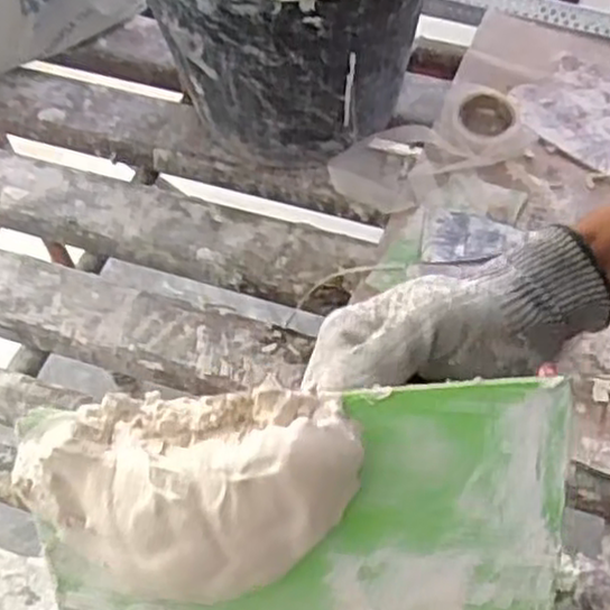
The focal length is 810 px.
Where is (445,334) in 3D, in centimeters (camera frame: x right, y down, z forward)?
(6.1, 1.3, 35.0)

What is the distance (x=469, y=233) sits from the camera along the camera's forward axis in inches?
26.58

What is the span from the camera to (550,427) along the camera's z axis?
23.4 cm

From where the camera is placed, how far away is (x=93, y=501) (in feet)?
0.802

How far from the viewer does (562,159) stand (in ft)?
2.389

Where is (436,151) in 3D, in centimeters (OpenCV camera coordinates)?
(12.2, -14.1, 74.1)

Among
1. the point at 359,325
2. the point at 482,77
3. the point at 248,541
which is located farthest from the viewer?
the point at 482,77

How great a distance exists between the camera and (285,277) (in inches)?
27.06

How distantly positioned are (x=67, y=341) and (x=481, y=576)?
49.6 centimetres

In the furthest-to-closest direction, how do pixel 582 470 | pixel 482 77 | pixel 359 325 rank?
pixel 482 77
pixel 582 470
pixel 359 325

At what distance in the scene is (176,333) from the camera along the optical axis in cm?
65.8

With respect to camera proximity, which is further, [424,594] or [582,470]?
[582,470]

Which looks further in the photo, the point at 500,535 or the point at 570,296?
the point at 570,296

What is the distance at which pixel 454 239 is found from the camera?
67.2 centimetres

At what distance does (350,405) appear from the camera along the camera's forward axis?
0.247m

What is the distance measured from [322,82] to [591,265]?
0.314 m

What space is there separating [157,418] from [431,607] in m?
0.099

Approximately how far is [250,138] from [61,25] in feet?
0.825

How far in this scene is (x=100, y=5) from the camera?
0.817 meters

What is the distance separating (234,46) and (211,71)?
0.048 metres

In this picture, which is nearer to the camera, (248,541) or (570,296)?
(248,541)

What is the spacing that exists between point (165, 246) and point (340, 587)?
0.497 meters

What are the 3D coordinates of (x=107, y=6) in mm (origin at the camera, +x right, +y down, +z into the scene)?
(-200, -304, 825)
